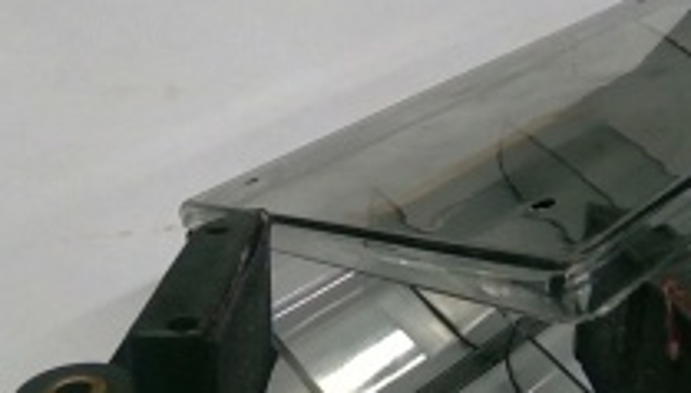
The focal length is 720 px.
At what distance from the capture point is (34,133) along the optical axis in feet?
0.859

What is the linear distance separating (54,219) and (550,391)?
0.163 metres

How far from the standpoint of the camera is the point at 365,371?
0.202 meters

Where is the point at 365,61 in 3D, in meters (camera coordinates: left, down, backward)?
(-0.009, -0.057, -0.306)

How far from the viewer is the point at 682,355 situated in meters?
0.073

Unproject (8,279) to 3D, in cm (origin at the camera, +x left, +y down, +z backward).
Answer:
(10.2, 2.5, -21.7)

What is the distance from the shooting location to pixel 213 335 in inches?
2.77

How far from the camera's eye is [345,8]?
333 mm

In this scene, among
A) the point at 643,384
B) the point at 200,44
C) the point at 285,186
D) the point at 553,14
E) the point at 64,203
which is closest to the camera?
the point at 643,384

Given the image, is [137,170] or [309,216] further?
[137,170]

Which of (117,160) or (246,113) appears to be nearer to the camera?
(117,160)

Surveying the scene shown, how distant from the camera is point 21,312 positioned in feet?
0.686

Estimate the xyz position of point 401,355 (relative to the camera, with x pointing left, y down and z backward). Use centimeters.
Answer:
(-1.6, 4.6, -20.6)

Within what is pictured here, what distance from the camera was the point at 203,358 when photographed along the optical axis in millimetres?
70

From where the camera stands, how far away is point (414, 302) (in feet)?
0.718

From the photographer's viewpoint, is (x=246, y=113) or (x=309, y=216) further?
(x=246, y=113)

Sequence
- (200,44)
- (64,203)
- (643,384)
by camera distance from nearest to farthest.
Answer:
1. (643,384)
2. (64,203)
3. (200,44)

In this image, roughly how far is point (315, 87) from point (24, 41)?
0.399ft

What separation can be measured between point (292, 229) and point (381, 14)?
210 millimetres

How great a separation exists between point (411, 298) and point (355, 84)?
0.356 feet

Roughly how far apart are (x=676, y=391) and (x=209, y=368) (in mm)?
49

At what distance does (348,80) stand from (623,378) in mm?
223

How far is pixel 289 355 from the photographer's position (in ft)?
0.510
